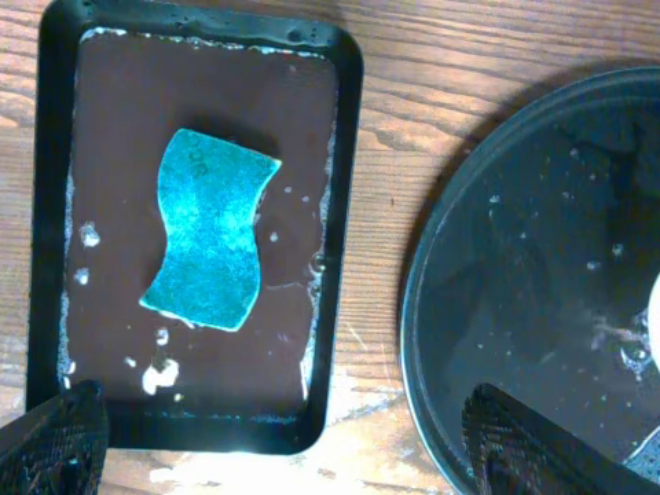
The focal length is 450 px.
[request] Which way should I jog the tool to line it up with the teal sponge @ (209,226), left or right?
[reply] left
[request] Report fingertip-to-black tray @ (531,275) range. Measure in inches.
[reply] around 11.6 inches
[request] Say whether the arm needs to shift left or right to align with the wet rectangular dark brown tray @ (63,165).
[reply] left
